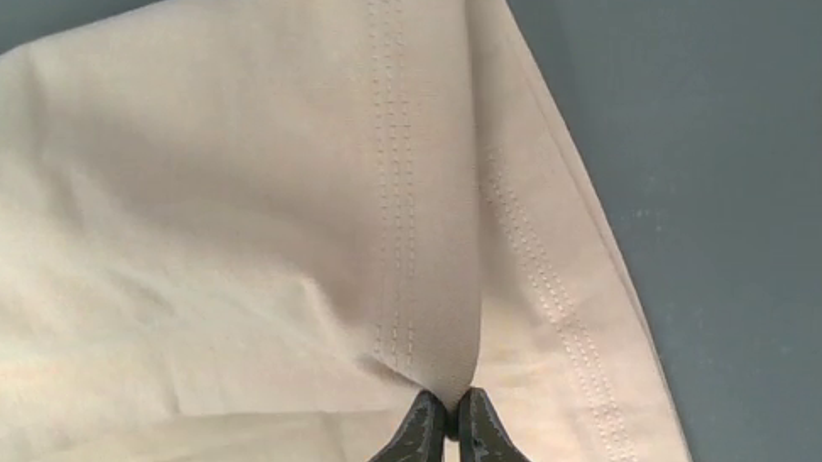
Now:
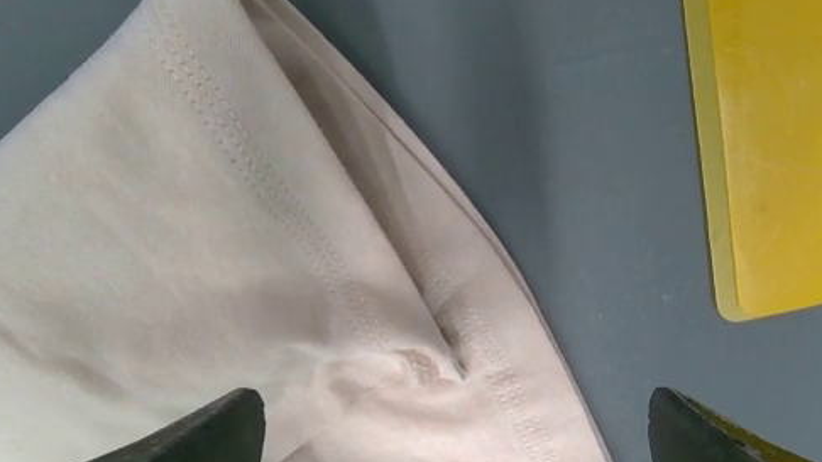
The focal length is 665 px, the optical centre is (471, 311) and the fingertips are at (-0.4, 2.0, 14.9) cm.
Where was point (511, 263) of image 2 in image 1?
[633, 293]
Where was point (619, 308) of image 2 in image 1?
[735, 354]
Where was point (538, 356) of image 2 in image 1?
[646, 392]
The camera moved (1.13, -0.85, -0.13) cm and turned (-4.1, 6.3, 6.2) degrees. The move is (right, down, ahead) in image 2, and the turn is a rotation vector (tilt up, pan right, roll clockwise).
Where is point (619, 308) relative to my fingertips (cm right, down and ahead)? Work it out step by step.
In image 1: (735, 354)
Lens distortion: small
Corrected for the turn = (735, 354) rotated by (4.1, -6.3, -6.2) degrees = (654, 282)
Parallax in x = 654 - 619 = 35 px
Pixels from centre = 654 - 471 = 183 px
Depth = (focal length * move right - pixels from centre * move ahead) / parallax = (665 * 1.13 - 183 * (-0.13)) / 35 = (751.45 - (-23.79)) / 35 = 775.24 / 35 = 22.1 cm
Right of the camera = (x - centre x) * depth / focal length = (619 - 471) * 22.1 / 665 = 4.9 cm
Down from the camera = (y - centre y) * depth / focal length = (308 - 311) * 22.1 / 665 = -0.1 cm
From the fingertips = (right, down, depth) - fingertips = (4.9, -0.1, 22.1) - (-0.4, 2.0, 14.9) = (5.3, -2.1, 7.2) cm
Between the fingers? no
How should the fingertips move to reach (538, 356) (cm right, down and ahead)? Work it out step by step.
In image 1: (646, 392)
Lens distortion: small
Corrected for the turn = (646, 392) rotated by (4.1, -6.3, -6.2) degrees = (574, 328)
Parallax in x = 574 - 538 = 36 px
Pixels from centre = 574 - 471 = 103 px
Depth = (focal length * move right - pixels from centre * move ahead) / parallax = (665 * 1.13 - 103 * (-0.13)) / 36 = (751.45 - (-13.39)) / 36 = 764.84 / 36 = 21.2 cm
Right of the camera = (x - centre x) * depth / focal length = (538 - 471) * 21.2 / 665 = 2.1 cm
Down from the camera = (y - centre y) * depth / focal length = (356 - 311) * 21.2 / 665 = 1.4 cm
From the fingertips = (right, down, depth) - fingertips = (2.1, 1.4, 21.2) - (-0.4, 2.0, 14.9) = (2.5, -0.6, 6.3) cm
Between the fingers? no
